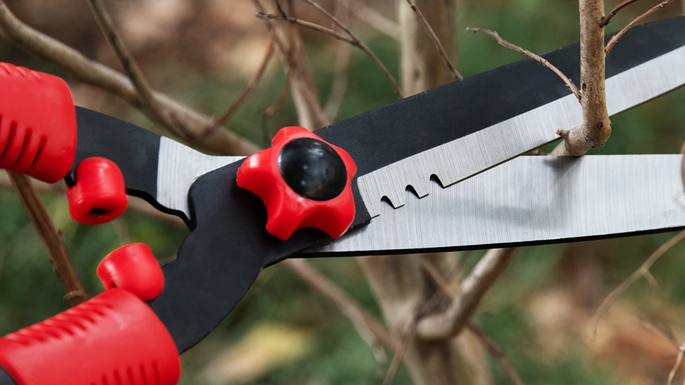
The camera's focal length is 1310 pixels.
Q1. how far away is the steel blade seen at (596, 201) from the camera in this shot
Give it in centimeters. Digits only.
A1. 56.5

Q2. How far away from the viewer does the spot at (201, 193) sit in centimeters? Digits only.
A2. 55.5

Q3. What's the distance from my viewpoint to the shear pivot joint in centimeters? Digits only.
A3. 53.6

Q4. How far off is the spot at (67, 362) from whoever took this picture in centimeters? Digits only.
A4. 47.4

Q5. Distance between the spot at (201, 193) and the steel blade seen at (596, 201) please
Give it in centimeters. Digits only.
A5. 16.9

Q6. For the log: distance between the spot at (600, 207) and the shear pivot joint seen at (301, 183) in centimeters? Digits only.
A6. 12.9

